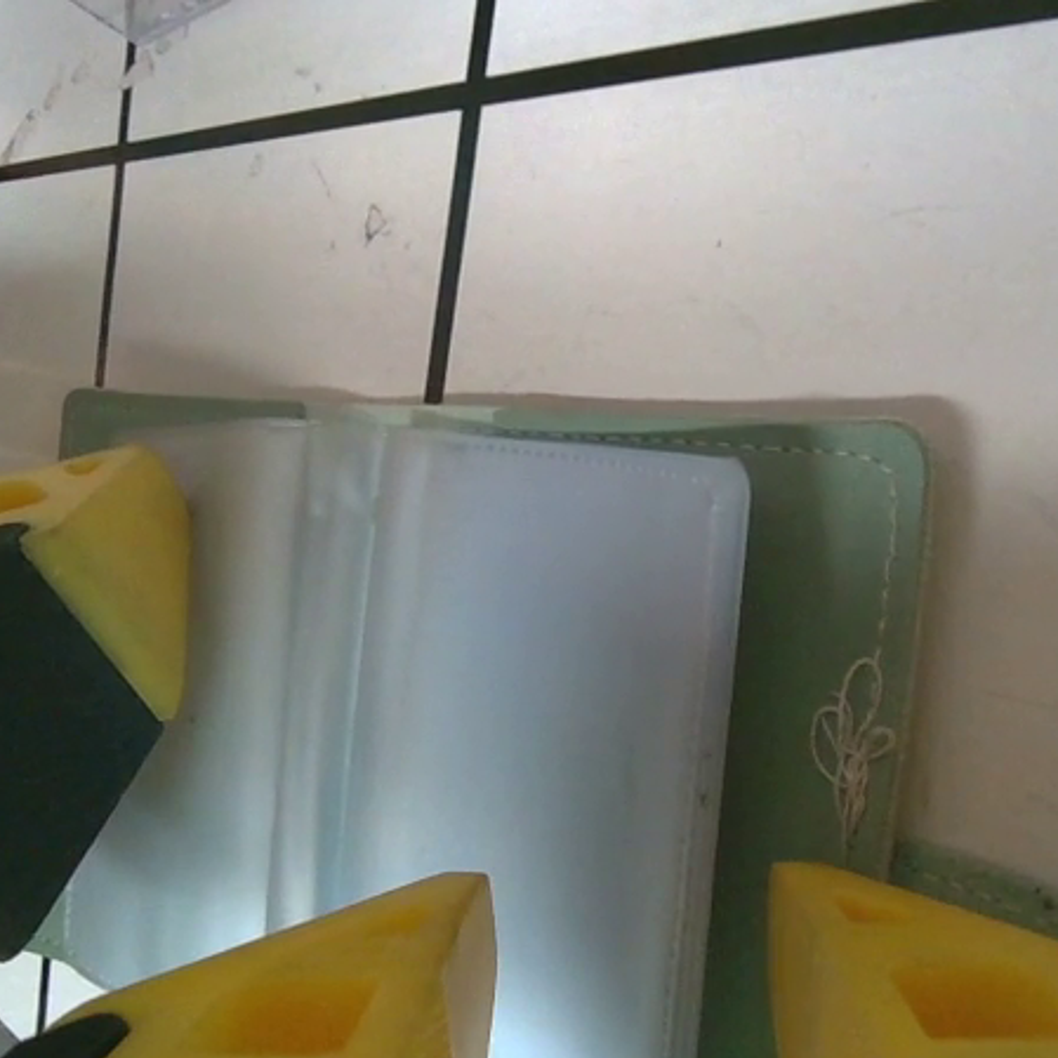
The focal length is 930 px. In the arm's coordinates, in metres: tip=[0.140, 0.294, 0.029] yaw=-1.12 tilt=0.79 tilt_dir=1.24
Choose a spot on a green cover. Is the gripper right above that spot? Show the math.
Green cover: at (821, 592)
Going straight down, the gripper lands at: (701, 886)
Gap right in the image ≈ 0.014 m
Gap up in the image ≈ 0.032 m
Image right, in the arm's axes = (cos(yaw), sin(yaw)) = (cos(-1.12), sin(-1.12)) = (0.436, -0.900)
Image up, in the arm's axes = (-sin(yaw), cos(yaw)) = (0.900, 0.436)
Move = gap right * image right + gap up * image up = 0.014 * (0.436, -0.900) + 0.032 * (0.900, 0.436) = (0.035, 0.001) m
Goal = tip + move = (0.140, 0.294) + (0.035, 0.001) = (0.175, 0.295) m
Length of the move = sqrt(0.035^2 + 0.001^2) = 0.035 m
Lined up (within 0.02 m)? 0.035 >= 0.02, so no
